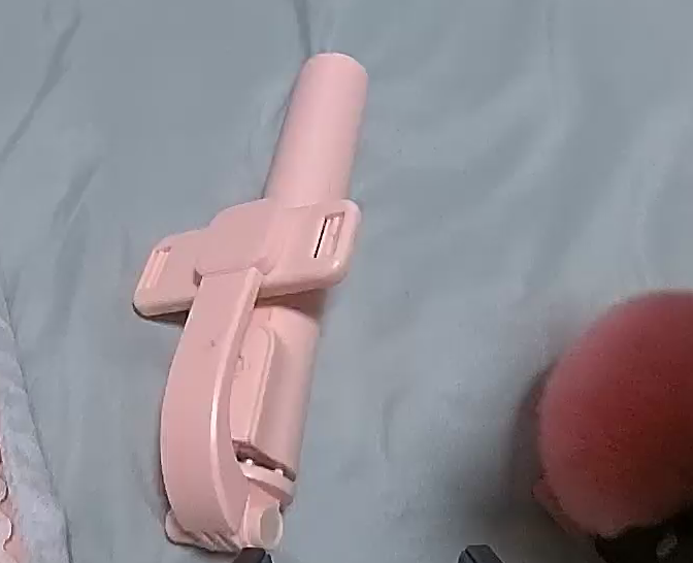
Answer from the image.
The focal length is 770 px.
### Quick one: depth of the surface at x=434, y=536? In cm, please. Digits only.
20.9

### Is the separation between the surface at x=41, y=255 and the camera under 50 cm? Write 1 for yes and 0 for no.
1

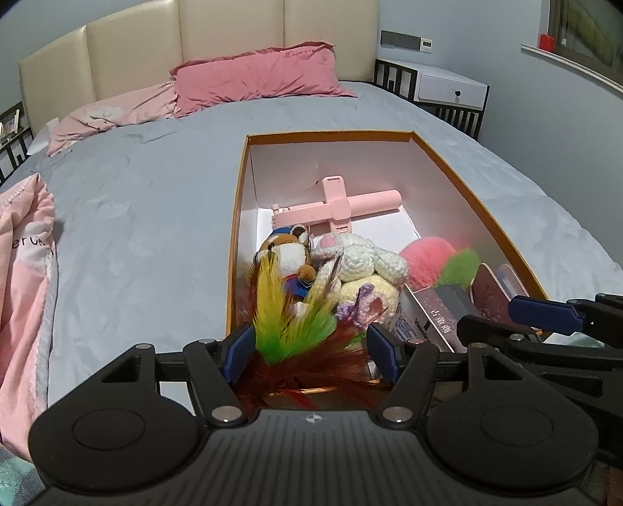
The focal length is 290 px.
### Quick one: depth of the surface at x=543, y=244? In cm, please. Digits only.
36.8

### Is the separation between the surface at x=481, y=183 and the camera under 30 cm? Write 1 for yes and 0 for no.
0

